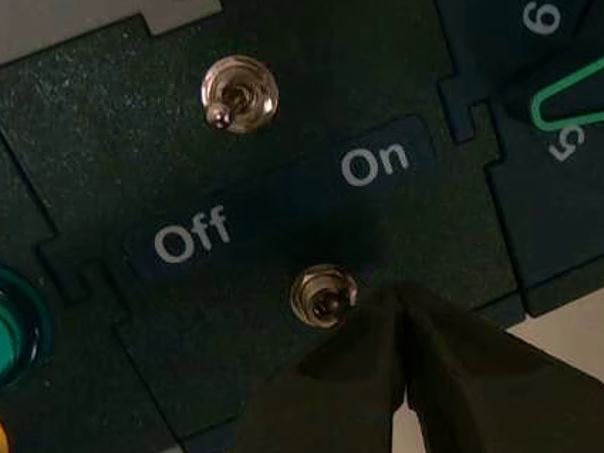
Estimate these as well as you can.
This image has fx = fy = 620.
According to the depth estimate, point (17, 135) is 137 millimeters from the camera.
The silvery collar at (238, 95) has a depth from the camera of 140 millimeters.
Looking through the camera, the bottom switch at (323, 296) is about 156 millimeters away.
